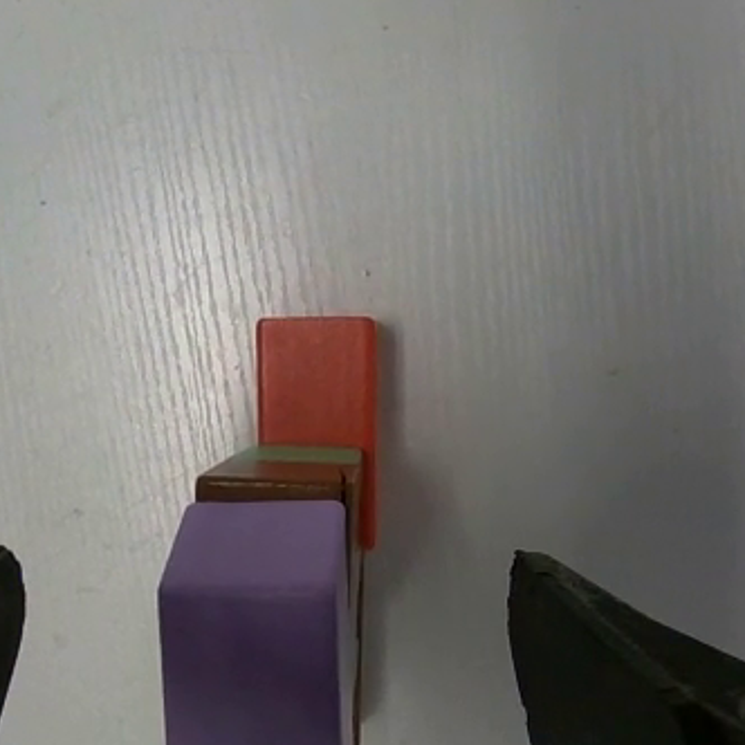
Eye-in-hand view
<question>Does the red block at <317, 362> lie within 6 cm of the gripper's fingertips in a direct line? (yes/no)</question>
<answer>no</answer>
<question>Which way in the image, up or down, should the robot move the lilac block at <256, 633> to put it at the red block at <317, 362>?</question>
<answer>up</answer>
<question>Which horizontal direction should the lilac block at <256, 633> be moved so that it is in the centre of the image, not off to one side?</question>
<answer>right</answer>
